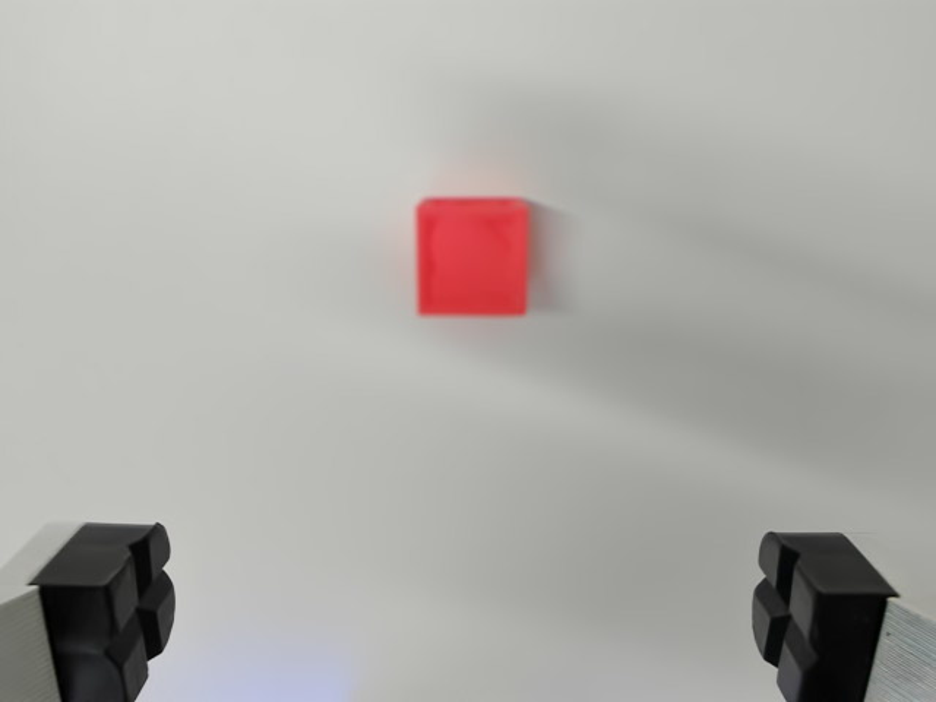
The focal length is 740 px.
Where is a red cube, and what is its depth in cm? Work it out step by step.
Pixel: (473, 237)
Endpoints: (419, 255), (527, 255)
Apparent span = 527 - 419 = 108 px
Actual span ≈ 5.2 cm
Distance = focal length × actual span / apparent span = 740 × 5.2 / 108 = 35.6 cm
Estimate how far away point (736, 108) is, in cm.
38.8
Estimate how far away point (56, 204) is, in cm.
40.3
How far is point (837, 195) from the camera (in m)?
0.40
